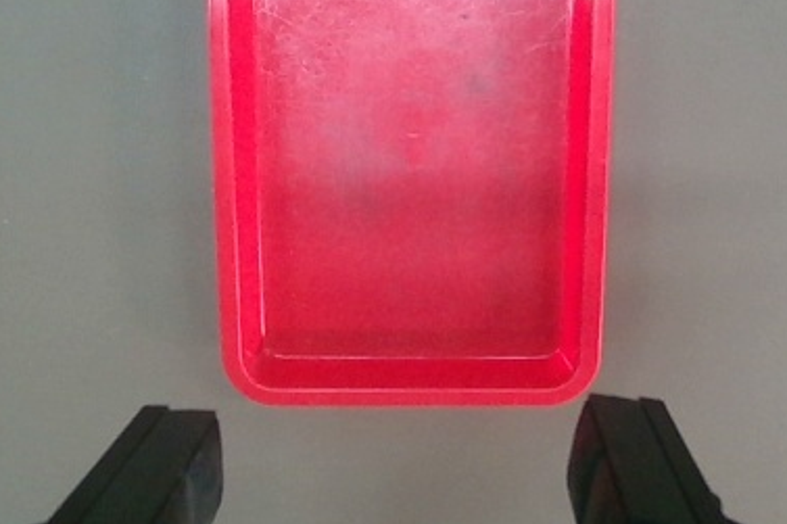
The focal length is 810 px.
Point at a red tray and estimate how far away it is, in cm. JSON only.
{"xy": [414, 65], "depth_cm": 56.1}
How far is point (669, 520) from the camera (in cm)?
16.1
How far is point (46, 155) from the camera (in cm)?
56.9
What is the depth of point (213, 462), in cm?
19.4
